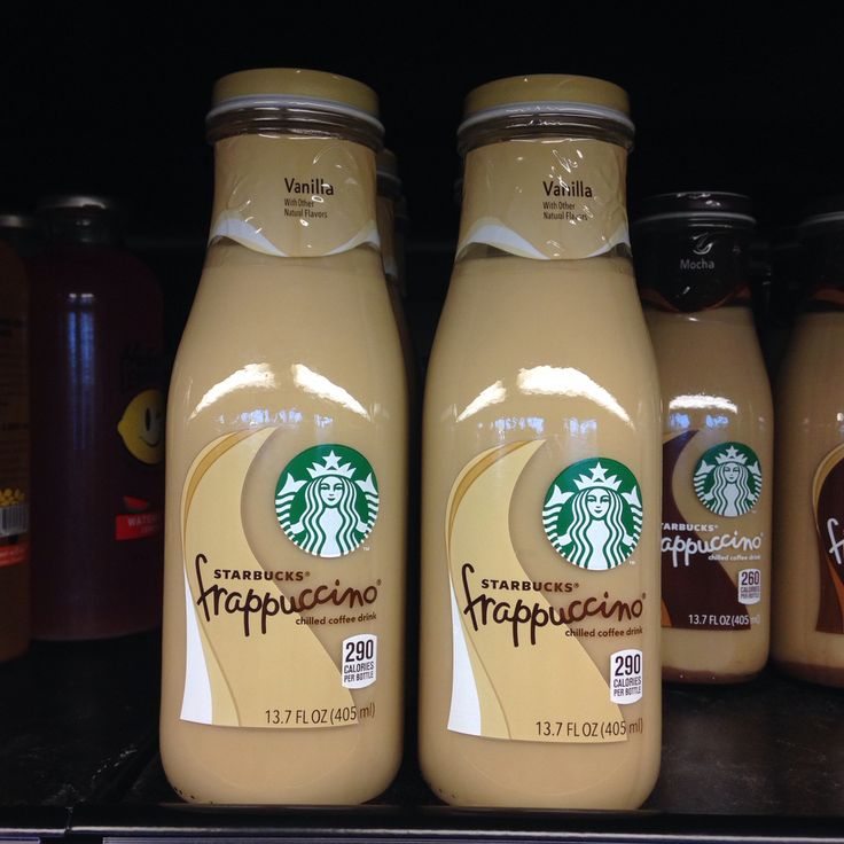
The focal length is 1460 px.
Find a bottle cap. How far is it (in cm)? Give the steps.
Pixel: (295, 93)
Edges: (215, 88), (377, 98)
Size in pixels = √((377 − 215)² + (98 − 88)²) = 162 px
Physical size ≈ 4.2 cm
Distance from the camera = focal length × physical size / size in pixels = 1460 × 4.2 / 162 = 37.9 cm
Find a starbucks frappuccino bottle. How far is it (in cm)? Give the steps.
Pixel: (287, 465)
Edges: (281, 803), (298, 75)
Size in pixels = √((298 − 281)² + (803 − 75)²) = 728 px
Physical size ≈ 18.6 cm
Distance from the camera = focal length × physical size / size in pixels = 1460 × 18.6 / 728 = 37.3 cm
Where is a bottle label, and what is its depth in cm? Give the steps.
Pixel: (544, 609)
Edges: (534, 442), (551, 740)
Size in pixels = √((551 − 534)² + (740 − 442)²) = 298 px
Physical size ≈ 7.5 cm
Distance from the camera = focal length × physical size / size in pixels = 1460 × 7.5 / 298 = 36.7 cm
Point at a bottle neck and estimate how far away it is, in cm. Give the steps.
Pixel: (545, 198)
Edges: (462, 203), (625, 194)
Size in pixels = √((625 − 462)² + (203 − 194)²) = 163 px
Physical size ≈ 4.3 cm
Distance from the camera = focal length × physical size / size in pixels = 1460 × 4.3 / 163 = 38.5 cm
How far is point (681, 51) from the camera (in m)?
0.46
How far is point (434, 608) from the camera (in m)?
0.38
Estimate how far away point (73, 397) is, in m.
0.49
